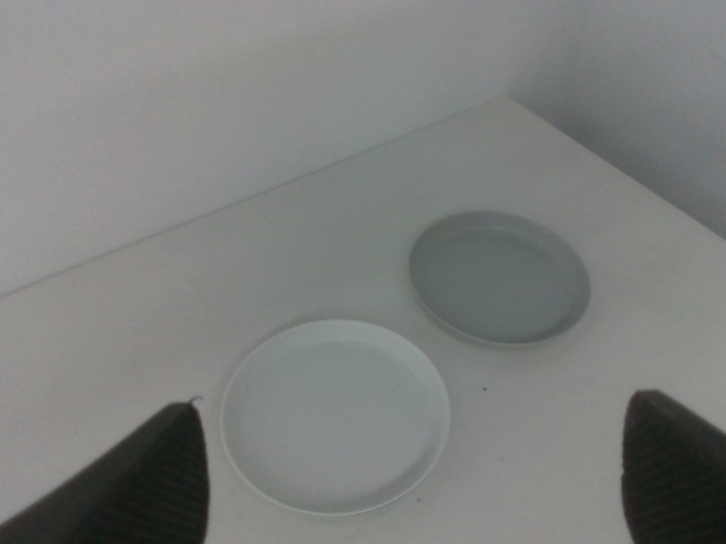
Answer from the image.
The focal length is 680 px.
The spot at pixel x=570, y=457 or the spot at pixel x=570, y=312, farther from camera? spot at pixel x=570, y=312
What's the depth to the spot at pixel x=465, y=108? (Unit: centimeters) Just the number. 93.2
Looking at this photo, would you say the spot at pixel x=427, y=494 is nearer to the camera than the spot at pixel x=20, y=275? yes
